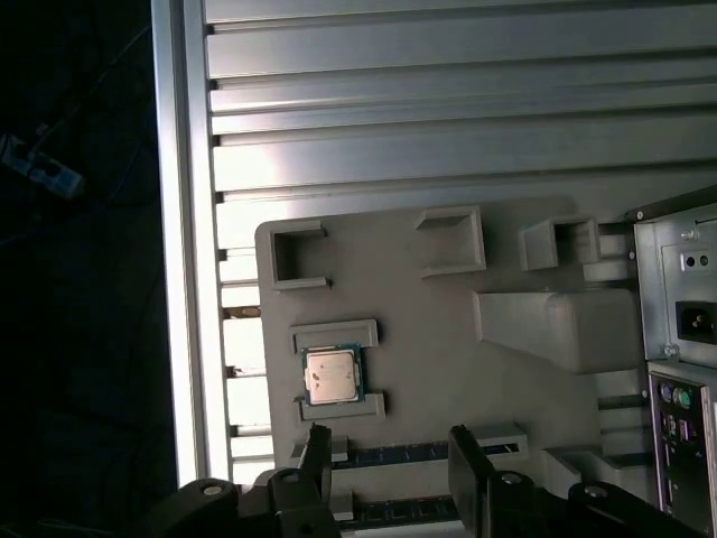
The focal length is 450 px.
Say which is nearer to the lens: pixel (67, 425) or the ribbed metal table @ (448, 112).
The nearer one is the ribbed metal table @ (448, 112).
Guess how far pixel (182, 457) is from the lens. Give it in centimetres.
It's about 29.6 centimetres away.
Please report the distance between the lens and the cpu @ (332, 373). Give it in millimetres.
Its depth is about 280 millimetres.
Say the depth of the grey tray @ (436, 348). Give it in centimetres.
I'd estimate 29.4 centimetres.
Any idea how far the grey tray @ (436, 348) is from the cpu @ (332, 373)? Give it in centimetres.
About 7.1 centimetres apart.
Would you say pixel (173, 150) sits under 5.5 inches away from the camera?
No.
